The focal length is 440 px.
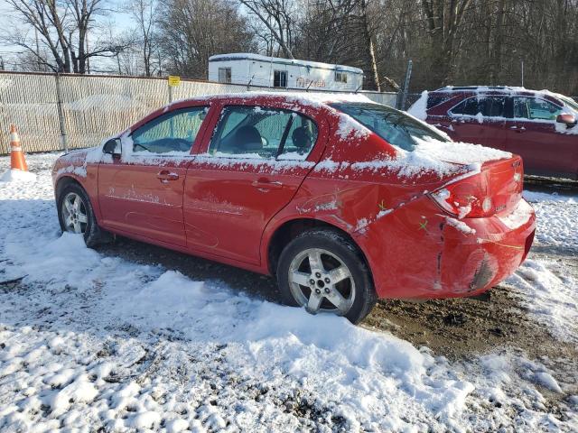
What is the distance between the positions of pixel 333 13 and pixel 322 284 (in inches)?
1371

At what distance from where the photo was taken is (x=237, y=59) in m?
19.4

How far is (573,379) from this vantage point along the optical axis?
2613 mm

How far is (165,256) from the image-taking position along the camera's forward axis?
14.8 ft

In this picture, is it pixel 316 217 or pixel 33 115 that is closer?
pixel 316 217

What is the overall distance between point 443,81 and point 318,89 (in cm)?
953

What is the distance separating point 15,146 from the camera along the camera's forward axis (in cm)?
816

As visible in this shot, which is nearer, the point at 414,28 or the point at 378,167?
the point at 378,167

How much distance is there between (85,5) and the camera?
119 feet

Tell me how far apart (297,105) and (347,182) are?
31.2 inches

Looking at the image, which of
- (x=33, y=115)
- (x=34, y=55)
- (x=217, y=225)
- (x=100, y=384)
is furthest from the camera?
(x=34, y=55)

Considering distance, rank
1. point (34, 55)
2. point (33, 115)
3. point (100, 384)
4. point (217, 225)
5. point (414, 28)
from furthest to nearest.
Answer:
point (34, 55) → point (414, 28) → point (33, 115) → point (217, 225) → point (100, 384)

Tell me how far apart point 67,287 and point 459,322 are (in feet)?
10.4

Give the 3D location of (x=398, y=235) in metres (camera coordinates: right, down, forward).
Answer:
(0.67, 0.12, 2.71)

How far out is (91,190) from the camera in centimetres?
450

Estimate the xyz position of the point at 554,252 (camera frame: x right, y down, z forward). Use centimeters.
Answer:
(287, 39, 480)

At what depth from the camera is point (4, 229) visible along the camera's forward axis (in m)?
5.21

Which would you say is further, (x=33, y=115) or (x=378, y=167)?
(x=33, y=115)

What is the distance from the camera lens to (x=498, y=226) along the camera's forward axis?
270 cm

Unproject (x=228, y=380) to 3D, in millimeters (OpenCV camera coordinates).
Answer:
(-352, 946, 2555)

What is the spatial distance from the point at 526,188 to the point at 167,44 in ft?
168

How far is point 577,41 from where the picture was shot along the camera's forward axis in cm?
2411

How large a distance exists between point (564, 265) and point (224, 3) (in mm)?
49819
